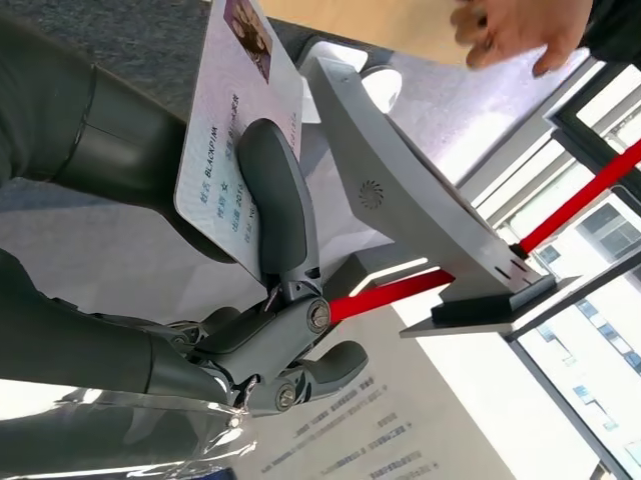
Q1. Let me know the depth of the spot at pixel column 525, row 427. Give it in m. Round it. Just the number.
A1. 2.99

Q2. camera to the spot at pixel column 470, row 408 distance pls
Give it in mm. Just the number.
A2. 2809

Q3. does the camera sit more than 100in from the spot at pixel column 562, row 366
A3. Yes

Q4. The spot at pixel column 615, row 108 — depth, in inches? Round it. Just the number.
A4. 124

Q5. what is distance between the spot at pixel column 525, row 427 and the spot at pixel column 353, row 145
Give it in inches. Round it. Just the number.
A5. 102

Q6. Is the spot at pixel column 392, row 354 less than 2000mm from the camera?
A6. No

